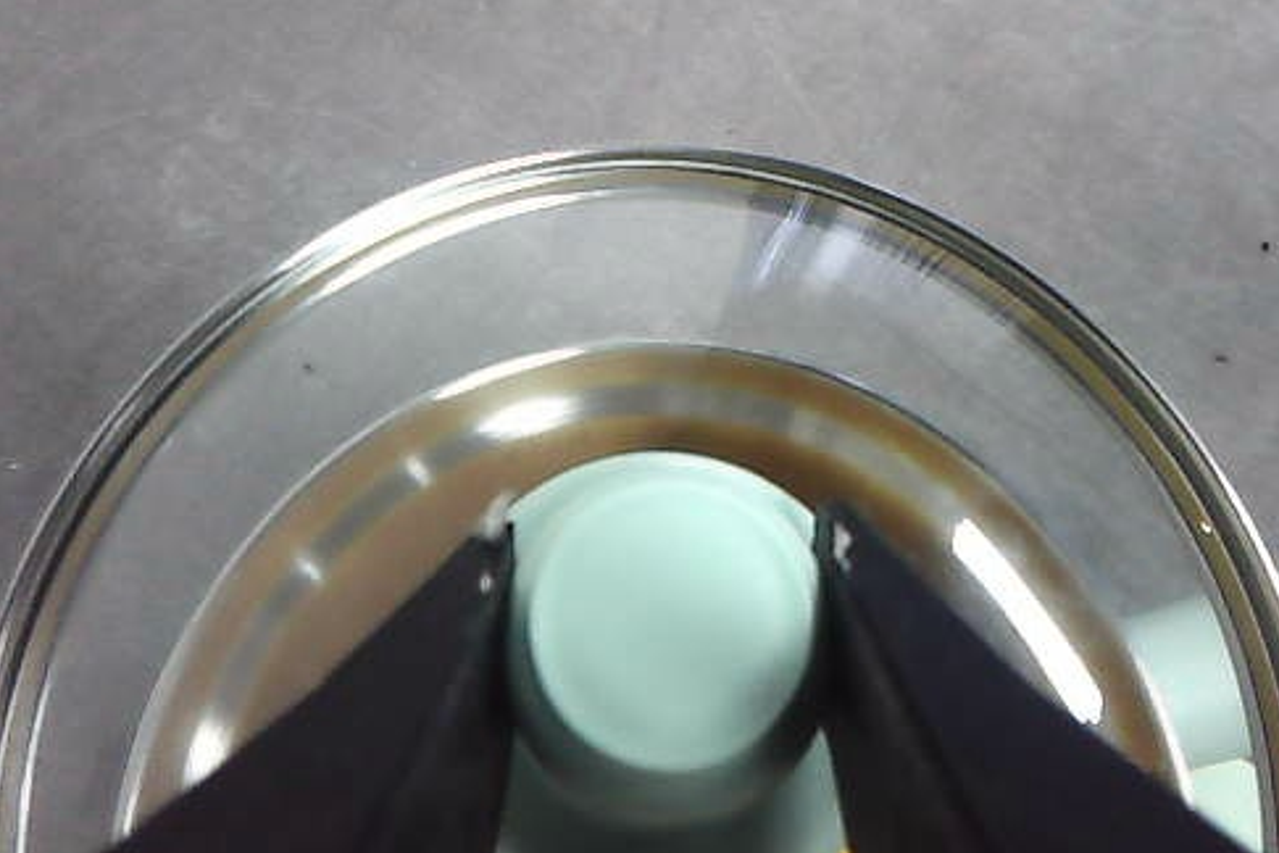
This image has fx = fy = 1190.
More than 0.01 m wide: is that true of the smooth mint-green knob? (Y/N) Answer: Y
How far away from the viewer does the smooth mint-green knob sit, in m? Answer: 0.104 m
